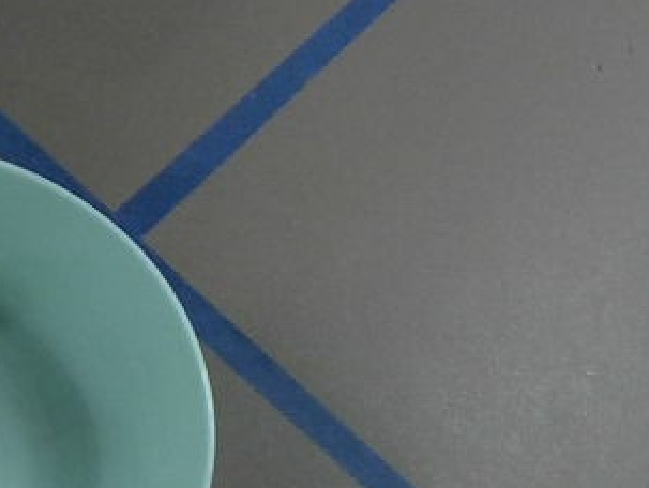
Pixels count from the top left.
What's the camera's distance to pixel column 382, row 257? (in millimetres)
301
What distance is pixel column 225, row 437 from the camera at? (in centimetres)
26.0
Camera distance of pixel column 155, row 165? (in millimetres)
285
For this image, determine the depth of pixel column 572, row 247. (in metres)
0.330
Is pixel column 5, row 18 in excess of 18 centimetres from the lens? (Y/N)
Y
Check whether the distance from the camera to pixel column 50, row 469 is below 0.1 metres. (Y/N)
N
